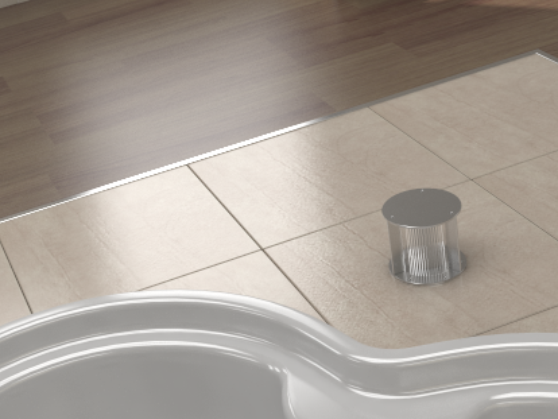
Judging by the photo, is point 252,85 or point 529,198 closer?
point 529,198

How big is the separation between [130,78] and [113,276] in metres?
1.12

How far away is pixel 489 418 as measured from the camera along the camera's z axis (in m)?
2.11

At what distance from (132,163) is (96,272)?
0.51 m

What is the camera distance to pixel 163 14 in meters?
3.99

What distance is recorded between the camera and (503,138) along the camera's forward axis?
284 cm

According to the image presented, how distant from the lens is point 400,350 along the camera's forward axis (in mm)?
2148

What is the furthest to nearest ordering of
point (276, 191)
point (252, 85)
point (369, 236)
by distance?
1. point (252, 85)
2. point (276, 191)
3. point (369, 236)

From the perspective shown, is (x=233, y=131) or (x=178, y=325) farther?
(x=233, y=131)

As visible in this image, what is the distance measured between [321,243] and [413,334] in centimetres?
39

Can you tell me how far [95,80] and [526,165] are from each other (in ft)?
4.60

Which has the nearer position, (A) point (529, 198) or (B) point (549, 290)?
(B) point (549, 290)

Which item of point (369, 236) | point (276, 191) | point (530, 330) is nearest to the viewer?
point (530, 330)

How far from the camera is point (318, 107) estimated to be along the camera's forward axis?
3143 millimetres

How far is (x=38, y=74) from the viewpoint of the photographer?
366 centimetres

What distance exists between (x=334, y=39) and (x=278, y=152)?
72 cm

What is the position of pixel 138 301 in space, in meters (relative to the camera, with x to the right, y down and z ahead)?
(-0.28, 0.18, 2.41)

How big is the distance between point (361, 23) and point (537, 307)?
1.58 metres

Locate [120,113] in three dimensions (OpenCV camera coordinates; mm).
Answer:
(-440, -266, 3296)

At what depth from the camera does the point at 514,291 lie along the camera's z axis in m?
2.30

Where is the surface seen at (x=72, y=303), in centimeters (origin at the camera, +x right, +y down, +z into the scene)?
(-42, 19, 242)

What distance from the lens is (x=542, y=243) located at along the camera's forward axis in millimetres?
2428

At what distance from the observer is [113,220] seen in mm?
2756
